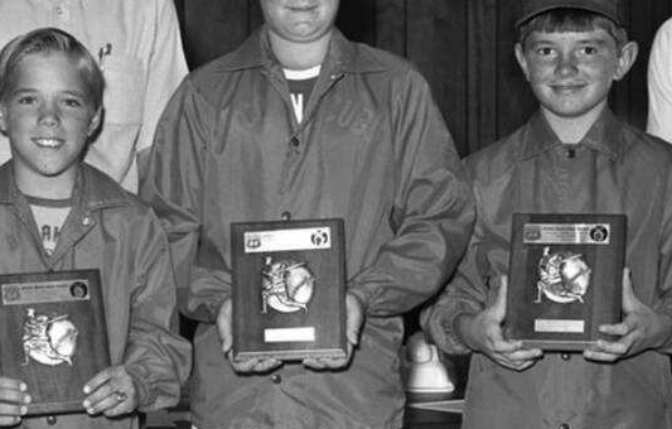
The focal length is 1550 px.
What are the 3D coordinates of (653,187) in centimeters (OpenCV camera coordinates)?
(65, -6, 320)

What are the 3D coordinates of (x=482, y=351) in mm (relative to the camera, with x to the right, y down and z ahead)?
(291, 273, 3124)

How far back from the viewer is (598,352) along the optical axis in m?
3.05

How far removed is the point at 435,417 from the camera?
3.75 metres

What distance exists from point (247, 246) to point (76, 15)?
982 mm

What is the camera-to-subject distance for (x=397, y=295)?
303 cm

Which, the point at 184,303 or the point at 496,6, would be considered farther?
the point at 496,6

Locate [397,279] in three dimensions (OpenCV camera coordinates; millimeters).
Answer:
(119, 125, 3018)

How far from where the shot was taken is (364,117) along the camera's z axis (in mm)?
3098

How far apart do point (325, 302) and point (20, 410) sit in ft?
1.96

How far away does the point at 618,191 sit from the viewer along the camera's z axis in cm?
319

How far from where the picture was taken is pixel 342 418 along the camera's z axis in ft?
9.88

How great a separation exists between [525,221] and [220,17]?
9.86 feet

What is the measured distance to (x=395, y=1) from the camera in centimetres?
610

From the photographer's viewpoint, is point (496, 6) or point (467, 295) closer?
point (467, 295)

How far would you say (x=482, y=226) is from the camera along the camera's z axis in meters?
3.26

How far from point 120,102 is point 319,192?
2.56 ft

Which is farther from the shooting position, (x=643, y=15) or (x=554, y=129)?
(x=643, y=15)

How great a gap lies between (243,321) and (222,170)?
338 mm

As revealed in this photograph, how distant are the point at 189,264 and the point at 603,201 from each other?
2.79 feet

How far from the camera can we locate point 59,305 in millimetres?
2866
